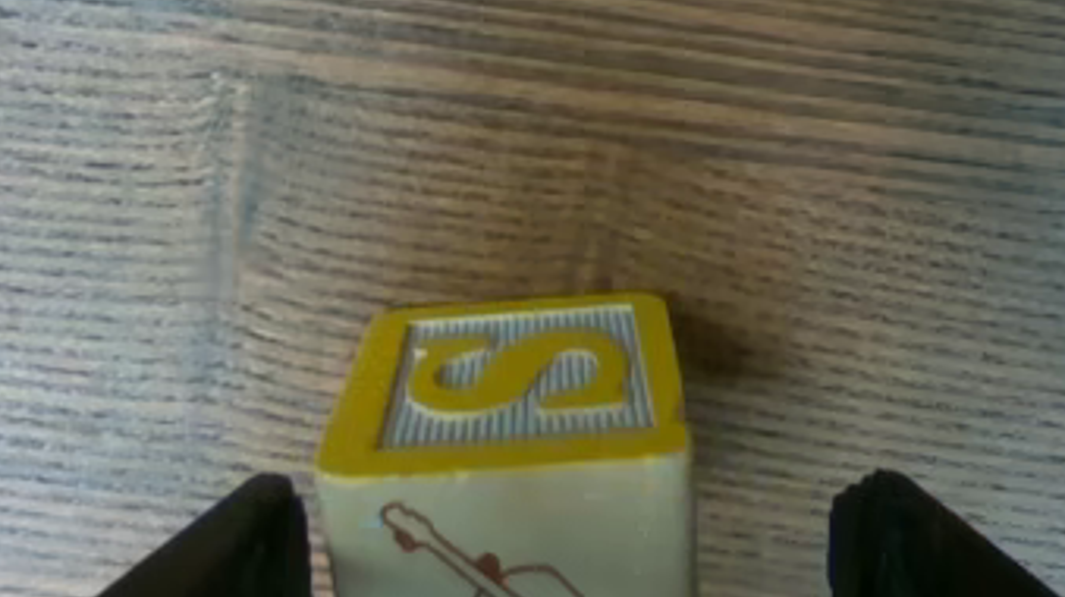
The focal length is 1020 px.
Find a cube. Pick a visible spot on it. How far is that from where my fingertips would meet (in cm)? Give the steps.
Where the fingertips would meet: at (577, 527), depth ≈ 9.5 cm
Cube: at (504, 450), depth ≈ 7.9 cm
Ahead = object depth − fingertip depth = 7.9 − 9.5 = -1.6 cm
Right of the fingertips ≈ -0.5 cm
Down from the fingertips ≈ -1.2 cm
Total distance = √(ahead² + right² + down²) = √((-1.6)² + (-0.5)² + (-1.2)²) = 2.1 cm
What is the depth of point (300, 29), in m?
0.10
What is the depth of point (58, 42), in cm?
9.8
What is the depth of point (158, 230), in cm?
10.3
